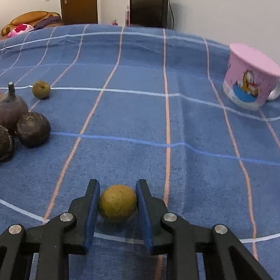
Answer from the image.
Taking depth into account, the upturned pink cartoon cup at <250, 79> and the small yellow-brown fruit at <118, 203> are 247 millimeters apart.
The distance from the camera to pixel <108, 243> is 103 millimeters.
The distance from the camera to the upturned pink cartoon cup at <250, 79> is 206 millimeters.
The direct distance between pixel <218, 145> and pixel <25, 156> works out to 207 millimeters.
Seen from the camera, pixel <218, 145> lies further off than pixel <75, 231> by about 113 millimeters.
